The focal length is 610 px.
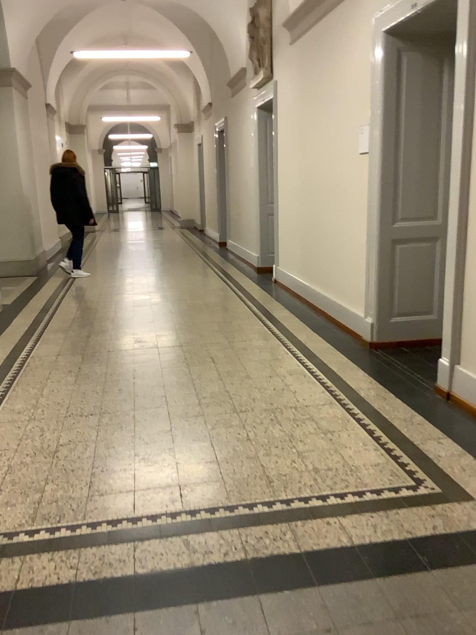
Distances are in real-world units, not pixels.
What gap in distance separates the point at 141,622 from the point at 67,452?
1364 millimetres

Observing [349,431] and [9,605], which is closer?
[9,605]

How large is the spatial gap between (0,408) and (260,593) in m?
2.33

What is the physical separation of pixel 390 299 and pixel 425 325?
1.23ft

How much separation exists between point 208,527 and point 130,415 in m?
1.31

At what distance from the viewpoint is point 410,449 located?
3036 millimetres

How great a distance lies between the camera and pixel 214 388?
4.00 m

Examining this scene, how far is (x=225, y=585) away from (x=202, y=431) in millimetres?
1296

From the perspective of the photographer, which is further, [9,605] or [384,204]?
[384,204]

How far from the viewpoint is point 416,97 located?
4489mm

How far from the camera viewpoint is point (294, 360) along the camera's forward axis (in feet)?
15.0

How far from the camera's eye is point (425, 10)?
3.83 m

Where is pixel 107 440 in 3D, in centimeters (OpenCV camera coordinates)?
(-69, 65, 323)

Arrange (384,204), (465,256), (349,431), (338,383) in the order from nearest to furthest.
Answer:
(349,431), (465,256), (338,383), (384,204)

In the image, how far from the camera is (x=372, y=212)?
181 inches

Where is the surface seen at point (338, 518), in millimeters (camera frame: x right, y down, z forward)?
(399, 800, 2435)

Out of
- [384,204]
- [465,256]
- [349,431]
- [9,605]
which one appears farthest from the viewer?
[384,204]

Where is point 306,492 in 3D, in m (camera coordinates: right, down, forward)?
(0.30, 0.76, 2.65)

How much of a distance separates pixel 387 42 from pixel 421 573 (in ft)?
12.0

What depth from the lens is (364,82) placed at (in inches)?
180

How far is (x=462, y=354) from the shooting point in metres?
3.63

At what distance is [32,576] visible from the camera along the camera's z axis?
6.99ft

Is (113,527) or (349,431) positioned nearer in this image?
(113,527)
